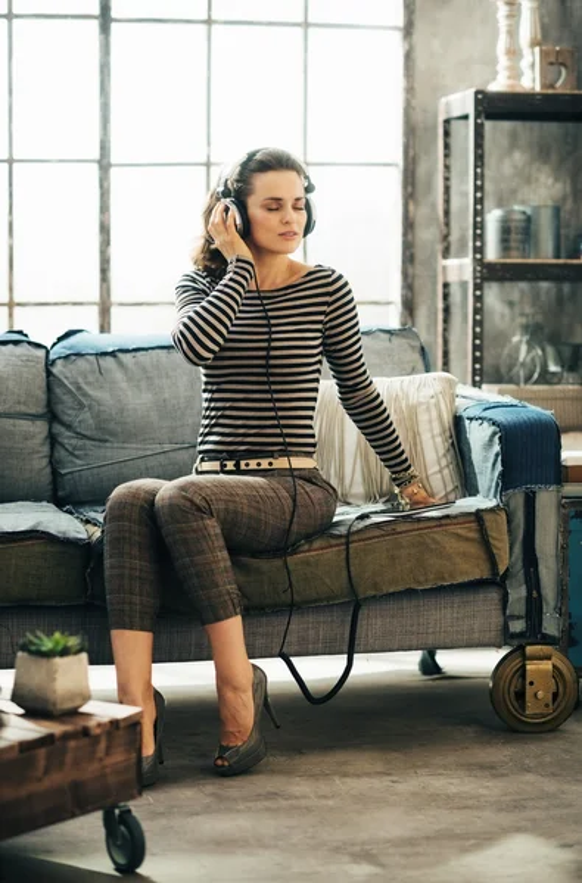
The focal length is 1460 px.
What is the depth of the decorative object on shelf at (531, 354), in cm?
476.6
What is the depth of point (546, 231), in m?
4.625
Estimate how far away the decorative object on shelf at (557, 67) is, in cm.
461.7
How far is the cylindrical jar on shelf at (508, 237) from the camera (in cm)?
454.7
